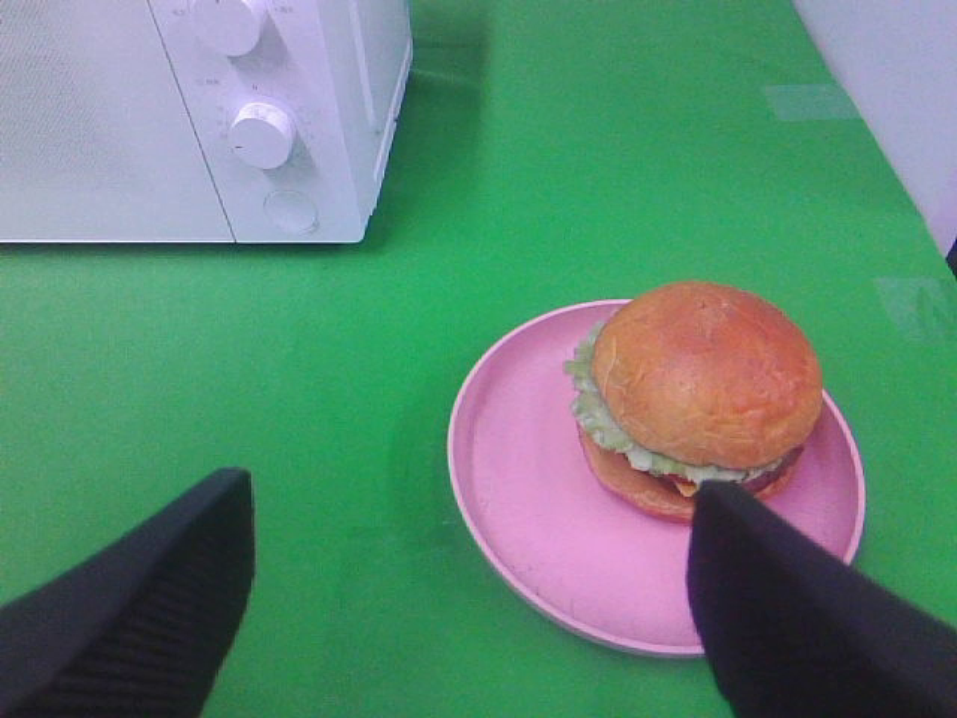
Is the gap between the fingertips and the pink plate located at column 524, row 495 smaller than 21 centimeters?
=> No.
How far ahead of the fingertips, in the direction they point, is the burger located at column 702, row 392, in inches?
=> 7.4
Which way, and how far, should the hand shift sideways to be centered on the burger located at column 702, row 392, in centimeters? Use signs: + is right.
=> 9.9
